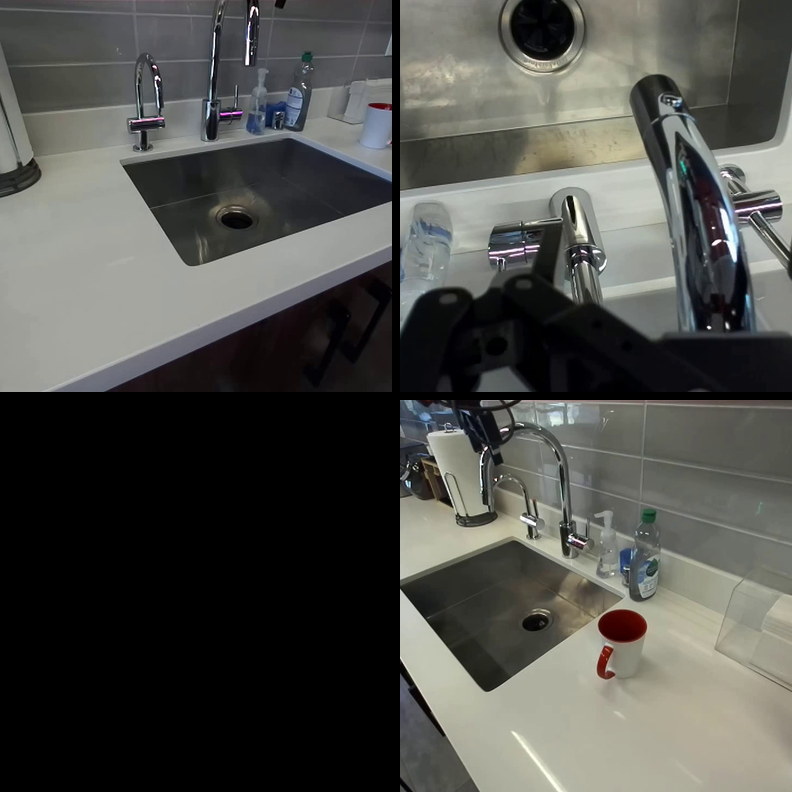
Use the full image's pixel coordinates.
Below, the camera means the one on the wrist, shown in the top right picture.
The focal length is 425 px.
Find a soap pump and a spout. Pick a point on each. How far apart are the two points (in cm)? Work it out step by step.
Soap pump: pixel (426, 242), depth ≈ 45.7 cm
Spout: pixel (704, 218), depth ≈ 17.2 cm
Gap across the image ≈ 23.4 cm
Depth gap = 45.7 - 17.2 = 28.5 cm
Total distance = √(gap across the image² + depth gap²) = √(23.4² + 28.5²) = 36.9 cm
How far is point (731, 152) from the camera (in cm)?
54.8
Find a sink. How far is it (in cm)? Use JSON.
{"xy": [429, 91], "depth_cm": 60.3}
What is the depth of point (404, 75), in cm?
58.6
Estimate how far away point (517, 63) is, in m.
0.608
